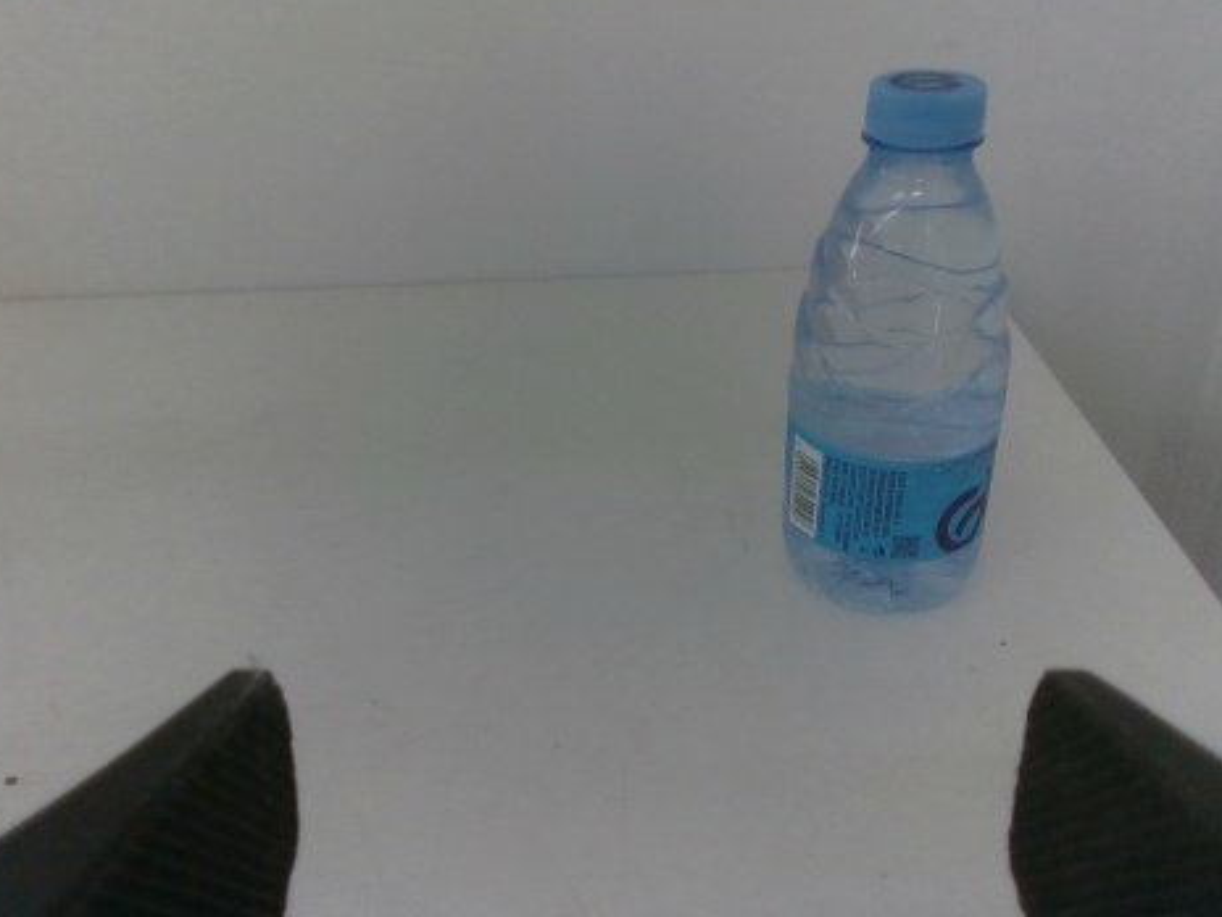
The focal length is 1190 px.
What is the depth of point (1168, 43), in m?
0.583
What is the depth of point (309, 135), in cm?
59.0
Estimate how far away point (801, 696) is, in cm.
36.4
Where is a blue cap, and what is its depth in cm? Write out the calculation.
Position in the image: (923, 101)
Edge pixels: (867, 110), (983, 110)
Size in the image = 983 - 867 = 116 px
True size ~ 2.9 cm
Depth = focal length * true size / size in the image = 1190 * 2.9 / 116 = 29.8 cm
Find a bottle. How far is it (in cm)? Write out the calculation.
Position in the image: (899, 351)
Edge pixels: (871, 609), (933, 73)
Size in the image = sqrt((933 - 871)**2 + (609 - 73)**2) = 540 px
True size ~ 16.9 cm
Depth = focal length * true size / size in the image = 1190 * 16.9 / 540 = 37.2 cm
